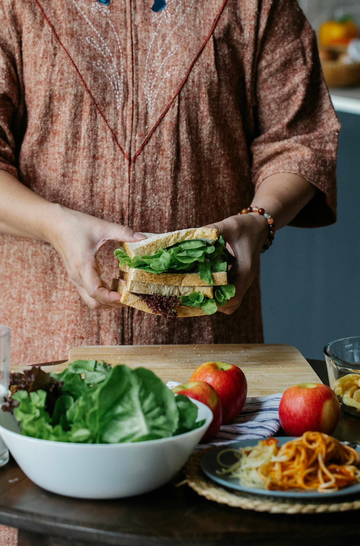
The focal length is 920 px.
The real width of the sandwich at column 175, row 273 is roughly 102 mm.
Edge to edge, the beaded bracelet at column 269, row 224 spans 52 mm.
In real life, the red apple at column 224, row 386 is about 57 mm long.
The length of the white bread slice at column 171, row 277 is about 124 mm.
